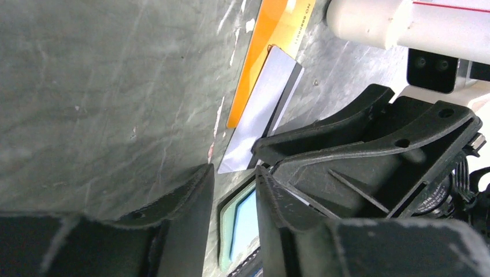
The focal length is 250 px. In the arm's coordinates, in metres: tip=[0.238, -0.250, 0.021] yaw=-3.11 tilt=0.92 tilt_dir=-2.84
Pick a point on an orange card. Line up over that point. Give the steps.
Orange card: at (283, 17)
Spot straight below the gripper: (218, 160)
Offset right in the picture ~ 0.053 m
Offset up in the picture ~ 0.074 m
Picture right, in the arm's axes = (cos(yaw), sin(yaw)) = (cos(-3.11), sin(-3.11)) = (-1.000, -0.032)
Picture up, in the arm's axes = (-sin(yaw), cos(yaw)) = (0.032, -1.000)
Move = offset right * picture right + offset up * picture up = 0.053 * (-1.000, -0.032) + 0.074 * (0.032, -1.000) = (-0.051, -0.076) m
New position = tip + move = (0.238, -0.250) + (-0.051, -0.076) = (0.187, -0.326) m
Distance to move = sqrt((-0.051)**2 + (-0.076)**2) = 0.092 m
Lined up to begin with (within 0.02 m)? 0.092 >= 0.02, so no
